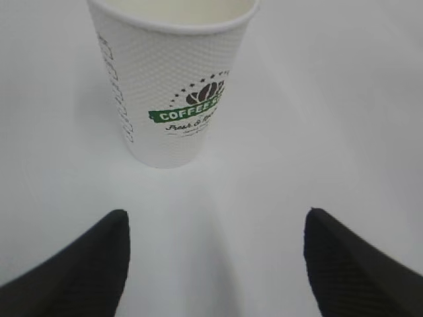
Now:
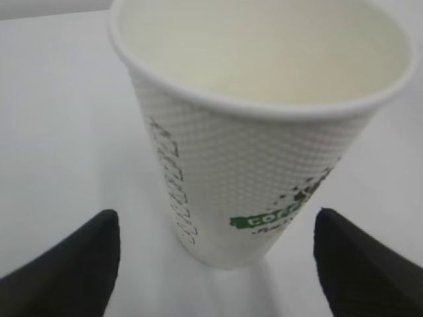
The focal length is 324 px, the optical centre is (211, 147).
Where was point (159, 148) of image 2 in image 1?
[104, 57]
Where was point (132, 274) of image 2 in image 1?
[88, 160]
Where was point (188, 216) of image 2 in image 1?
[125, 114]
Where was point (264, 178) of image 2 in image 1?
[160, 76]
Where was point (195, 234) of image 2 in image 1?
[132, 131]
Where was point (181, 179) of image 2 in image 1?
[117, 79]
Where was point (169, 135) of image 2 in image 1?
[106, 43]
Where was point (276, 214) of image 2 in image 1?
[178, 111]
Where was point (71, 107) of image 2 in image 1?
[60, 47]
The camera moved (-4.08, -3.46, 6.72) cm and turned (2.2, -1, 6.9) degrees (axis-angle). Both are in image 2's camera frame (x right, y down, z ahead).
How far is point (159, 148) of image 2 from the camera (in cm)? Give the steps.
Match in image 1: (104, 57)
Lens distortion: small
Without the rotation = (104, 57) rotated by (-2.2, 1, -6.9) degrees = (102, 84)
Disparity in y = 84 - 148 = -64 px
Pixels from centre = 84 - 147 = -63 px
Depth = (focal length * move down - pixels from centre * move ahead) / disparity = (324 * (-3.46) - (-63) * 6.72) / (-64) = (-1121.04 - (-423.36)) / (-64) = -697.68 / (-64) = 10.9 cm
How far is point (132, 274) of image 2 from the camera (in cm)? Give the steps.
Match in image 1: (88, 160)
Lens distortion: small
Without the rotation = (88, 160) rotated by (-2.2, 1, -6.9) degrees = (97, 187)
Disparity in y = 187 - 274 = -87 px
Pixels from centre = 187 - 147 = 40 px
Depth = (focal length * move down - pixels from centre * move ahead) / disparity = (324 * (-3.46) - 40 * 6.72) / (-87) = (-1121.04 - 268.8) / (-87) = -1389.84 / (-87) = 16.0 cm
